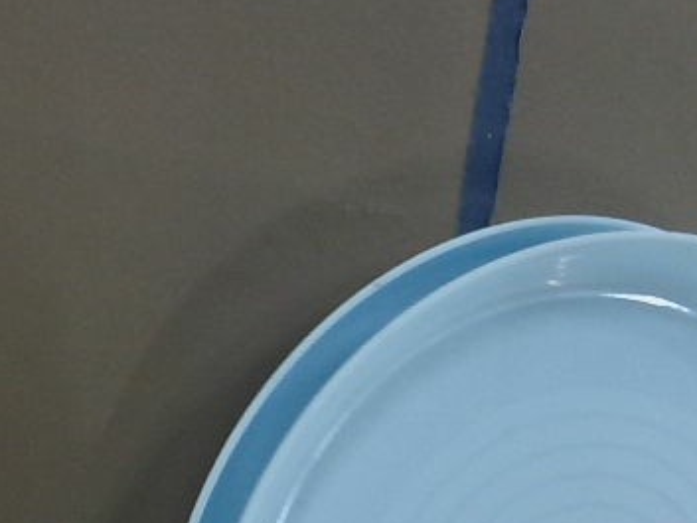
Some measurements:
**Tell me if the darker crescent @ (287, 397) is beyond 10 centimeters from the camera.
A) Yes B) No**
A)

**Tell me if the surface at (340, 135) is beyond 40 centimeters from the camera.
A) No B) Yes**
A)

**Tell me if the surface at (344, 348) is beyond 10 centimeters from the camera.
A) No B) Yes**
B)

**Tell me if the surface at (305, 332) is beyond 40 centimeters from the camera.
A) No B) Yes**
A)

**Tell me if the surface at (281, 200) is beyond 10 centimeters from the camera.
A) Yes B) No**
A)

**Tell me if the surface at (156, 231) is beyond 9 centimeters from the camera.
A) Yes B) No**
A)

